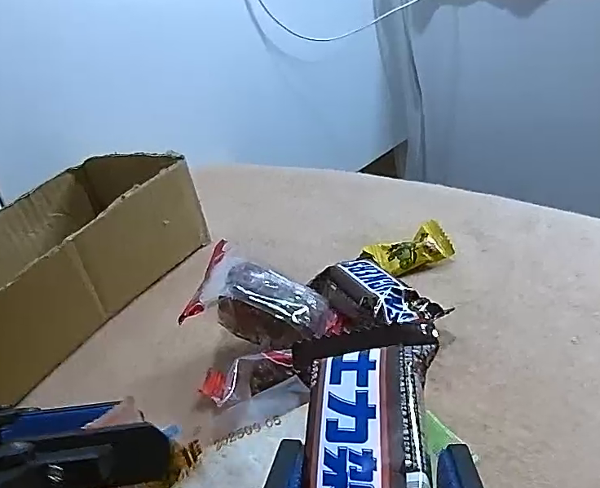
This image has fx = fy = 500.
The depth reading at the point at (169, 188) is 31.9 cm.
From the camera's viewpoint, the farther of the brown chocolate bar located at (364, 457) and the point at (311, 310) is the point at (311, 310).
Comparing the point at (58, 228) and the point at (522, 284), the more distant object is the point at (58, 228).
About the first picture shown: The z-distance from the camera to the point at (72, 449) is 13.0 cm.
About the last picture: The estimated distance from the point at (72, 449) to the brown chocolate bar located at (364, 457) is 8.8 cm.
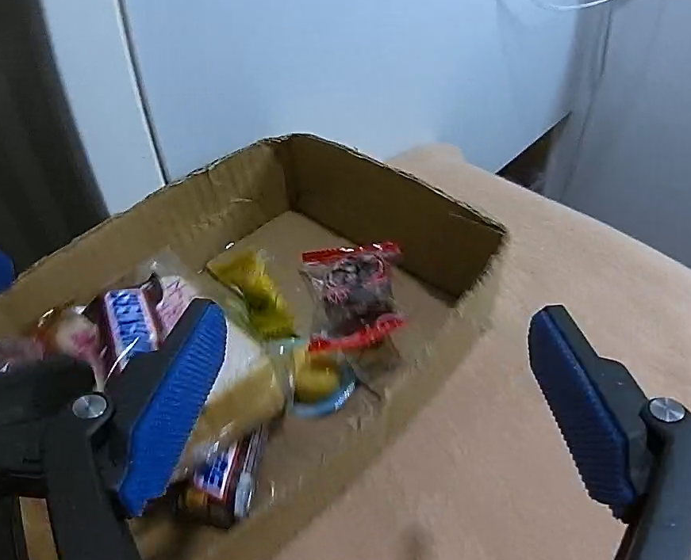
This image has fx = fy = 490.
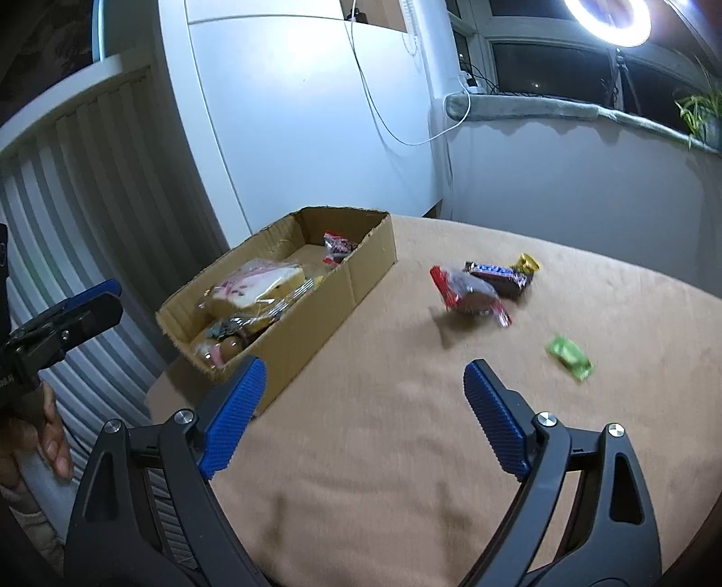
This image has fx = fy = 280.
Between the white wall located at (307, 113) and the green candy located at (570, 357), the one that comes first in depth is the green candy.
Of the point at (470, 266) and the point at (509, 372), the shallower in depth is the point at (509, 372).
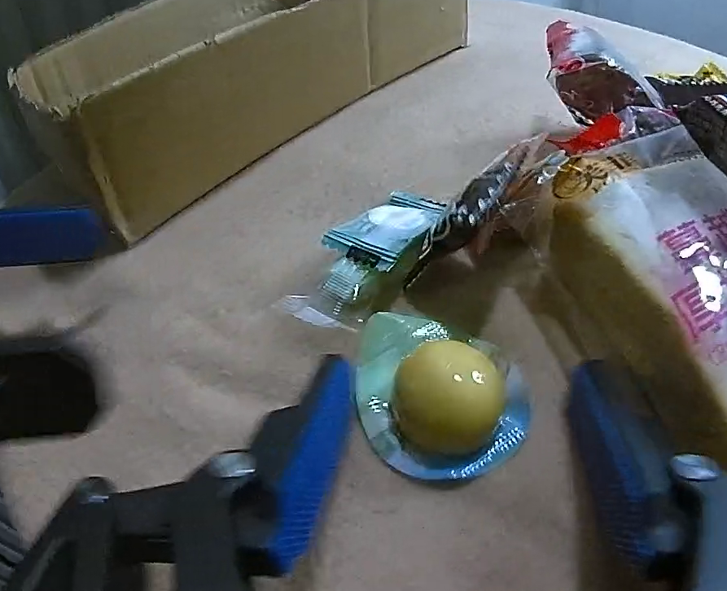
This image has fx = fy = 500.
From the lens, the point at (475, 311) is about 14.3 cm away.
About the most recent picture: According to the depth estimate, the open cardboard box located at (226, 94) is 18.7 cm from the camera.
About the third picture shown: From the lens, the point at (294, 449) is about 17.4 cm away.
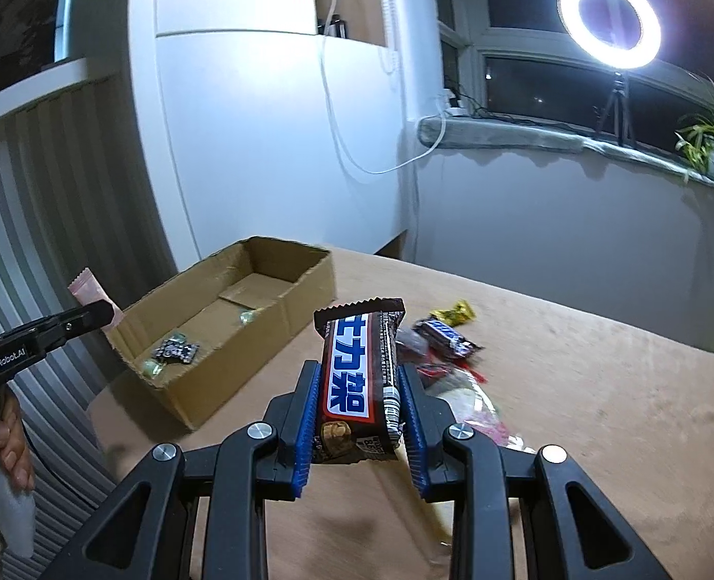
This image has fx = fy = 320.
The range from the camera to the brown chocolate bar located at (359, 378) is 10.6 cm.
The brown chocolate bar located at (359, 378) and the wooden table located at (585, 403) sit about 25.6 cm from each other.
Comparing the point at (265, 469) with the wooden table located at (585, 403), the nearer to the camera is the point at (265, 469).
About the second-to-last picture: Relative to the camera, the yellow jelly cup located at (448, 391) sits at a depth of 10.7 cm.
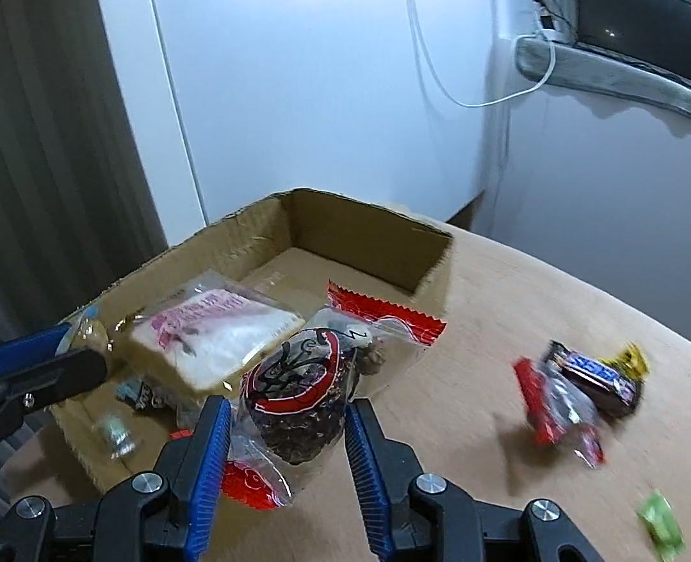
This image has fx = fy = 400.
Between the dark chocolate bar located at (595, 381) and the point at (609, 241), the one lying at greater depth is the point at (609, 241).
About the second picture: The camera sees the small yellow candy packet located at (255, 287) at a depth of 24.2 cm.
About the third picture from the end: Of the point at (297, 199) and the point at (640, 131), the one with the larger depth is the point at (297, 199).
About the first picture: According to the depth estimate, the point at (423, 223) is 27.9 cm from the camera.
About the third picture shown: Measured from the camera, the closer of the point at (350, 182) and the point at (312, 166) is the point at (312, 166).
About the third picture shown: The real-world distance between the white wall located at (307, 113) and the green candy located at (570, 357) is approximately 46.3 cm.
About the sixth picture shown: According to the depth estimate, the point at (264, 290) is 31.9 cm from the camera.
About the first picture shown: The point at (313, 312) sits 21.8 cm from the camera.
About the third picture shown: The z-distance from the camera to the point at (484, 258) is 31.3 cm.
